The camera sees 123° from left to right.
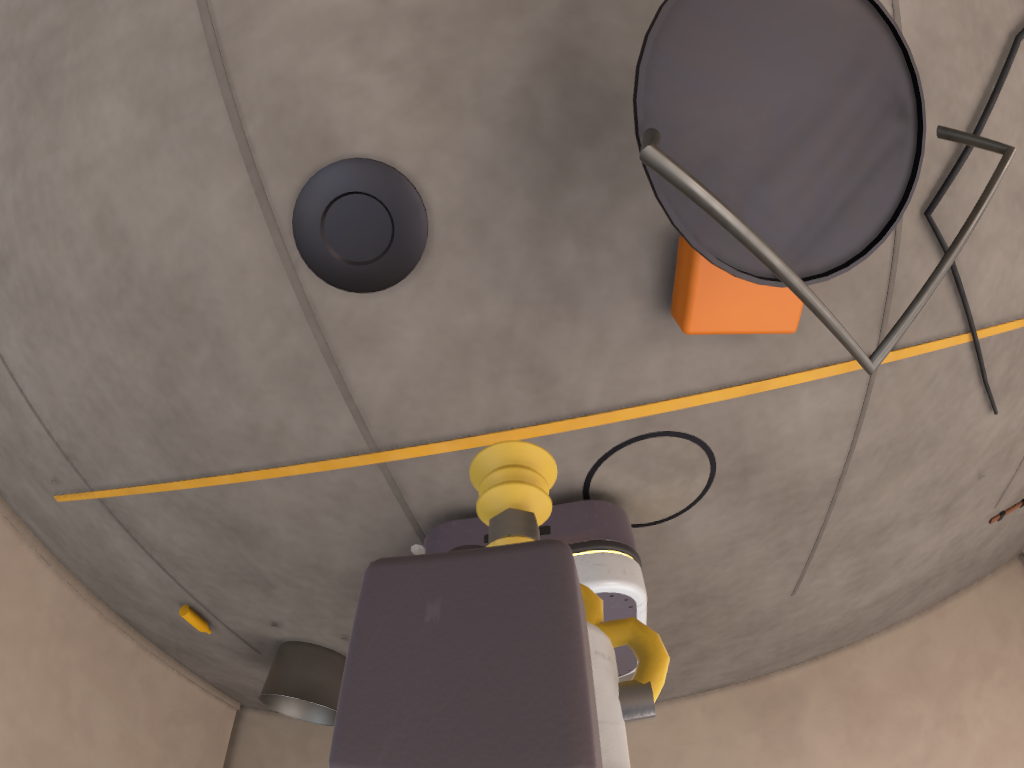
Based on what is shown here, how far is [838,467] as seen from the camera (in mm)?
1016

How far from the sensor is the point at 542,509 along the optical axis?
0.120 meters

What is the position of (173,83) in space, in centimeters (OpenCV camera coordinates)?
(-53.5, -47.5, 51.0)

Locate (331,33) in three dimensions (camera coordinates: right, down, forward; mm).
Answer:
(-253, -491, 506)

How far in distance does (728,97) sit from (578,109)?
0.886 feet

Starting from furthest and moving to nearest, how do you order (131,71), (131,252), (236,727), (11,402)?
(236,727), (11,402), (131,252), (131,71)

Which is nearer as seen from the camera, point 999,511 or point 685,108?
point 685,108

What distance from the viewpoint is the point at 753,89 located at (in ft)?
1.183

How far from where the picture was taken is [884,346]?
358mm

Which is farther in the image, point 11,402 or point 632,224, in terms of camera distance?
point 11,402

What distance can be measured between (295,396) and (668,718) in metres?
2.311

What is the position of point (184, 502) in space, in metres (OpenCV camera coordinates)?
(-0.887, 0.321, 1.049)

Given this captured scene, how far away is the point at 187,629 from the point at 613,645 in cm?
231.3

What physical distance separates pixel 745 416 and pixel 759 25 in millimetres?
757

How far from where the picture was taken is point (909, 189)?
395 mm

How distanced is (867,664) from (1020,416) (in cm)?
160.2

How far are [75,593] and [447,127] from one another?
8.206ft

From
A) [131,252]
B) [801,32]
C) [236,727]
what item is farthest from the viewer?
[236,727]

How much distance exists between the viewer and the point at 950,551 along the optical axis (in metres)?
1.421

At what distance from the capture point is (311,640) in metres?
1.489

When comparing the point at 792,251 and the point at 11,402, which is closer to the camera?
the point at 792,251

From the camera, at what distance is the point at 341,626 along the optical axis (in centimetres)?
140.1

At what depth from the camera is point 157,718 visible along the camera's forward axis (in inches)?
61.72
